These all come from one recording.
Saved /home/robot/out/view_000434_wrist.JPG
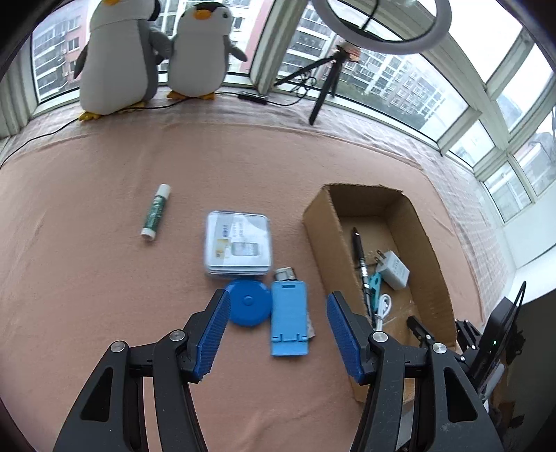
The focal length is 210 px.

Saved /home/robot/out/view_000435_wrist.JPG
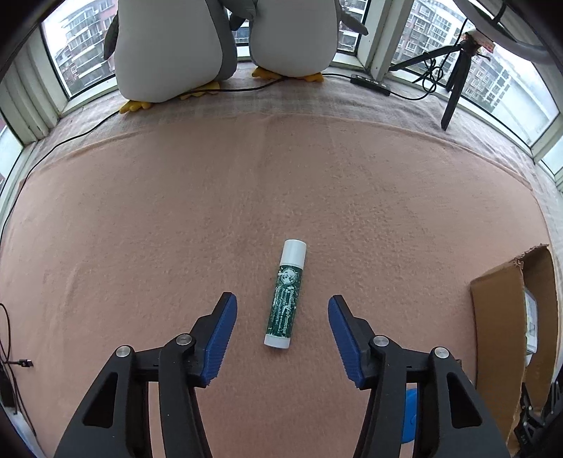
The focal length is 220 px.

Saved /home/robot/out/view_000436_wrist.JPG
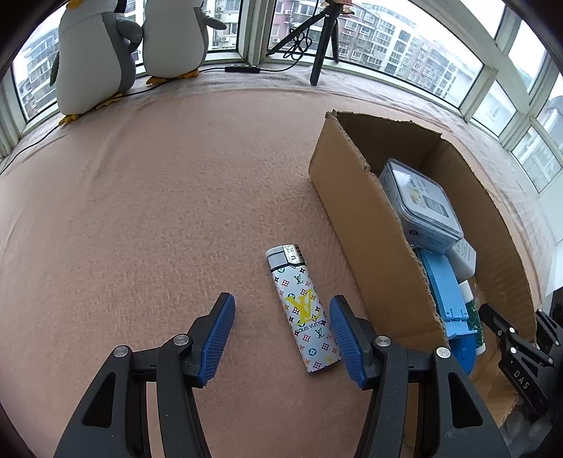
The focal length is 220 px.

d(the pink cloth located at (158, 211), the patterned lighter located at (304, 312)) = 5.1 inches
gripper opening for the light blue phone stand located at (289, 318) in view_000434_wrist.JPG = 1.4 inches
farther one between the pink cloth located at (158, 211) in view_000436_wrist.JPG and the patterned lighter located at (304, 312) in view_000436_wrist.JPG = The pink cloth
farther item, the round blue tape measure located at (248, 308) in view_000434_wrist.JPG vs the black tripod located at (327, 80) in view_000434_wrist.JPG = The black tripod
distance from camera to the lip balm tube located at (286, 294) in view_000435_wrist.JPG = 5.1 inches
